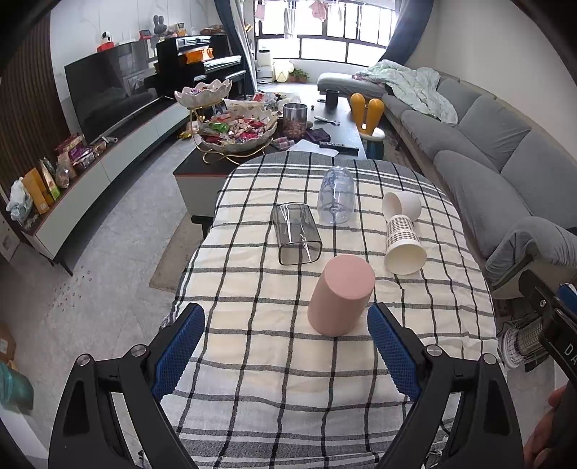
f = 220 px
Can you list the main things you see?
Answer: Cups, checked cloth, sofa, television, piano, candy dish
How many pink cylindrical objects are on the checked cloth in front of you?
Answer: There is one pink cylindrical object on the cloth.
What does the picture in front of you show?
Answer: A gripper reaches over a table with a checked cloth and several cups, in a living room with a grey sofa and a television.
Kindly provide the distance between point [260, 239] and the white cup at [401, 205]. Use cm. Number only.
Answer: 27.3
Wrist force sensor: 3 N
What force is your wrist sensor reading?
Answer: 3 N
